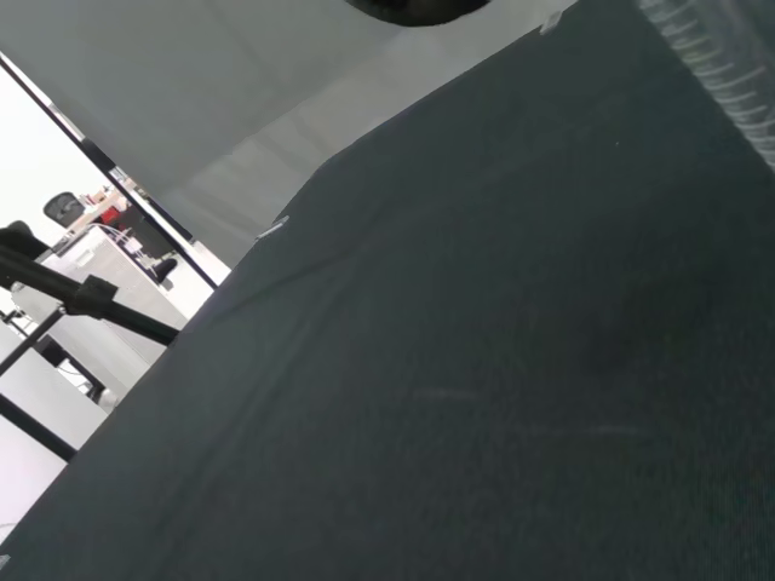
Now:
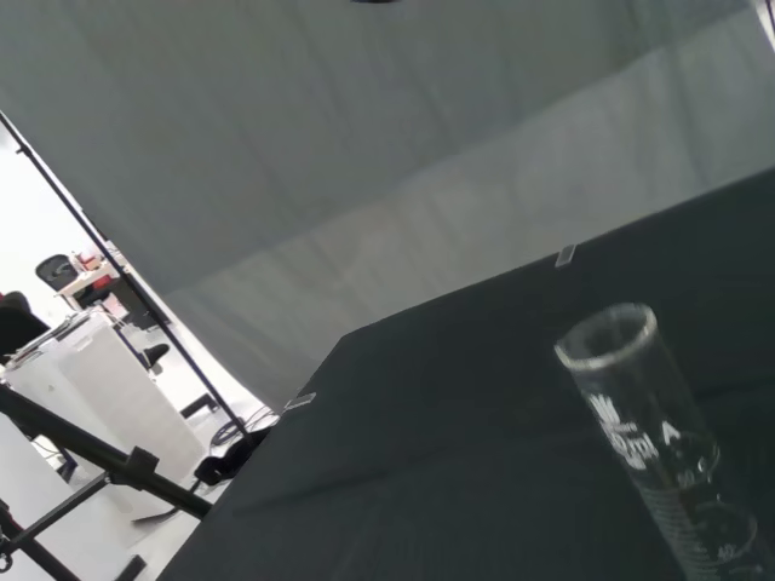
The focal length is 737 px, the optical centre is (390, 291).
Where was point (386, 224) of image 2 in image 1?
[376, 90]
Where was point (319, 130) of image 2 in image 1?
out of view
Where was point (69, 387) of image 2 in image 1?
hidden
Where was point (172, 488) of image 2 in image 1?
[140, 319]
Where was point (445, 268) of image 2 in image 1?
hidden
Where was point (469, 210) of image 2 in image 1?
[461, 61]
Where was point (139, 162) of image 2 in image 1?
[112, 53]
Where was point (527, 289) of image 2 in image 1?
[510, 63]
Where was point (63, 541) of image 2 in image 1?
hidden
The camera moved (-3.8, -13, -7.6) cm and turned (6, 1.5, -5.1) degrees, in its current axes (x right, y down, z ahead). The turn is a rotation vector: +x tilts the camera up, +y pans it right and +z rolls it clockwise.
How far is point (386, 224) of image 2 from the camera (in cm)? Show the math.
Match in image 1: (376, 90)
Lens distortion: small
Without the rotation = (376, 90) rotated by (-6, -1.5, 5.1) degrees = (371, 169)
Shift in y = 169 - 224 = -55 px
Pixels from centre = 169 - 291 = -122 px
Depth = (focal length * move down - pixels from centre * move ahead) / shift = (737 * (-13) - (-122) * (-7.6)) / (-55) = (-9581 - 927.2) / (-55) = -10508.2 / (-55) = 191.1 cm
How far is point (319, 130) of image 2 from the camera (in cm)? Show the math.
Match in image 1: out of view, so can't triangulate
Depth: about 185.6 cm
